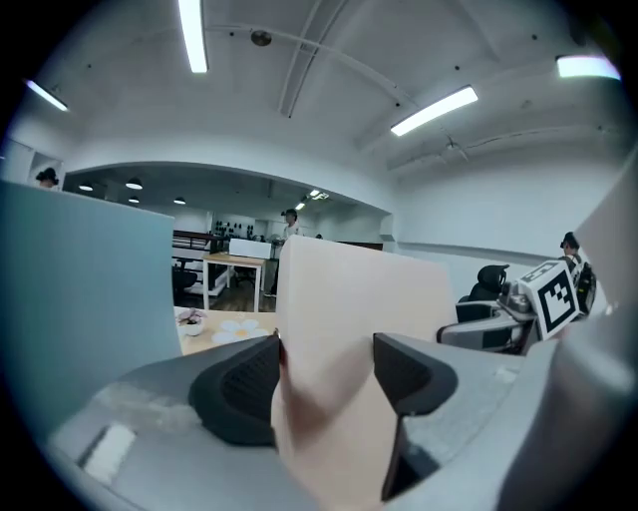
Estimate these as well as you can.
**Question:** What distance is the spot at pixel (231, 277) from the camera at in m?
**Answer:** 3.21 m.

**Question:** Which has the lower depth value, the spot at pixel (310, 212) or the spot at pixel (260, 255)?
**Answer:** The spot at pixel (260, 255).

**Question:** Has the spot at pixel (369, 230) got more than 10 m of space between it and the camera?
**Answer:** No.

